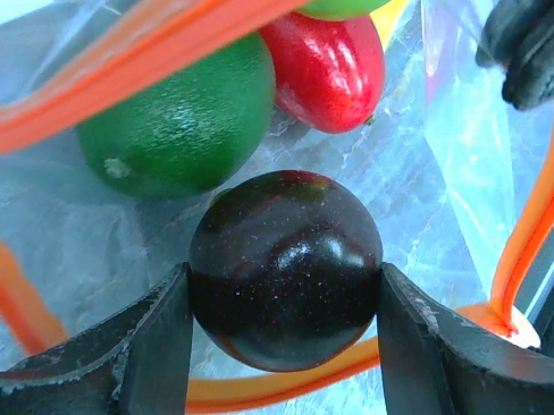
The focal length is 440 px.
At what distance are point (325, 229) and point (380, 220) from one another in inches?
5.24

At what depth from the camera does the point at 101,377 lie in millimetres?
72

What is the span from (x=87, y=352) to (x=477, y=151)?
308mm

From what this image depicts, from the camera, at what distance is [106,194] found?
0.589 feet

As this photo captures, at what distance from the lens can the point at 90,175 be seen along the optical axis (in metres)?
0.178

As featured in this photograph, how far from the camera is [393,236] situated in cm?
25.5

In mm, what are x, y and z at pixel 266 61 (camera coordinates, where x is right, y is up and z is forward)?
(-4, 52, 158)

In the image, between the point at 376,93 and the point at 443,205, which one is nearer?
the point at 376,93

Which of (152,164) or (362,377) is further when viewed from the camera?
(362,377)

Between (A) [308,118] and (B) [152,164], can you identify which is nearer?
(B) [152,164]

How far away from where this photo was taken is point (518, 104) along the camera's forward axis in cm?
6.9

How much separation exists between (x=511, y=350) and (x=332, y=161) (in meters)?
0.176

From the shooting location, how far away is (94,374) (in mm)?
70

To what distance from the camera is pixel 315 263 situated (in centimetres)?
12.5

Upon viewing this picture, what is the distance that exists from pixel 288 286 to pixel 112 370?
57 mm

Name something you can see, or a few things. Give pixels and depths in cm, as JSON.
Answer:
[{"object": "dark brown fruit", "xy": [284, 252], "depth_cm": 12.4}]

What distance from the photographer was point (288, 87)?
0.665ft

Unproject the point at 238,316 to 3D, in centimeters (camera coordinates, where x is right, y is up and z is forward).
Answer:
(-1.1, -3.1, 12.5)
